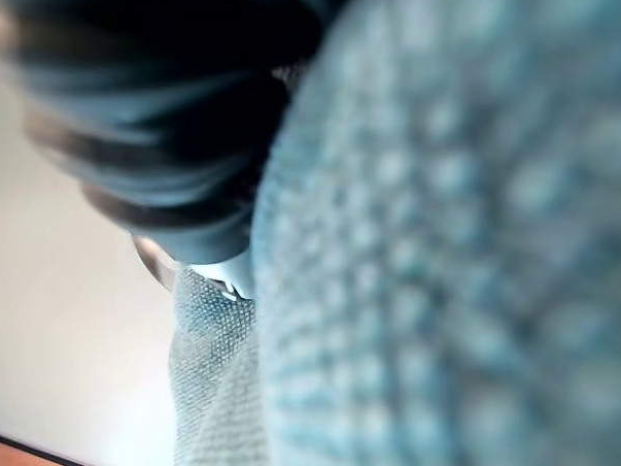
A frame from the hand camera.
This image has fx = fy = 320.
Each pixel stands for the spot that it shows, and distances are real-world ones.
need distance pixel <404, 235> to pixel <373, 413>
about 3.0 cm

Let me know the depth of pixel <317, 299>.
about 7.0 cm

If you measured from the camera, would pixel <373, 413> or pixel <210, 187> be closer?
pixel <373, 413>

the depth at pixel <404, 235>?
about 5.0 cm

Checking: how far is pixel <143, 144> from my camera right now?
about 5.7 cm

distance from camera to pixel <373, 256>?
about 5.5 cm

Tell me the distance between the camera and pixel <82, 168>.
about 6.2 cm

